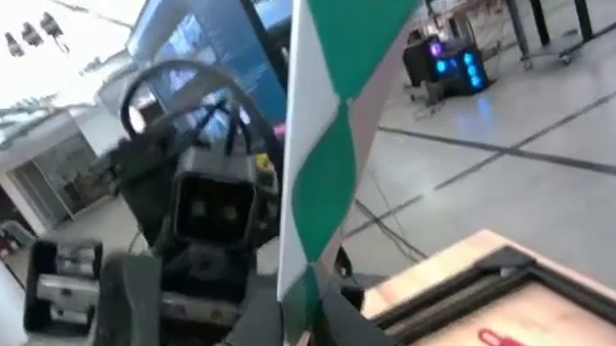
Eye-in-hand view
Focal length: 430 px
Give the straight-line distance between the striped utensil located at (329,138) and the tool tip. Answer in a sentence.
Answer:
The gap from the gripper tips to the striped utensil located at (329,138) is around 55 millimetres.
